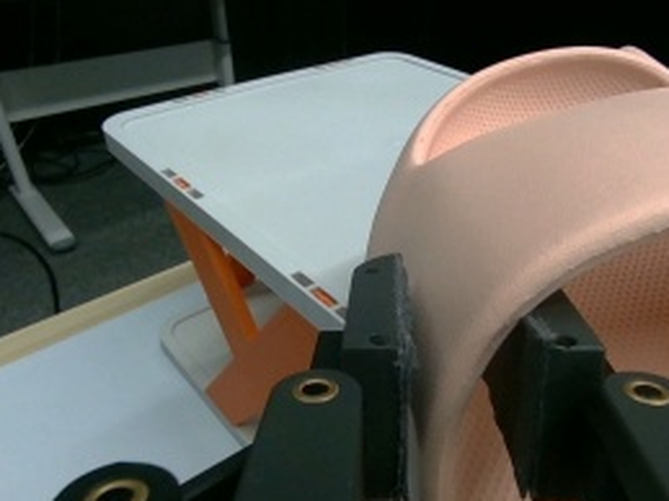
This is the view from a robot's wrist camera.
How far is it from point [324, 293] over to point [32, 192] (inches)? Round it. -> Close to 75 in.
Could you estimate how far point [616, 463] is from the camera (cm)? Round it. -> Point [616, 463] sits about 6 cm away.
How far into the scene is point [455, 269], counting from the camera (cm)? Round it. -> Roughly 9 cm.
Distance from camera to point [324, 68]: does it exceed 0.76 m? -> no
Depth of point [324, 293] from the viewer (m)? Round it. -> Depth: 0.21 m.
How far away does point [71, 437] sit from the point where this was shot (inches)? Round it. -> I'd estimate 14 in.
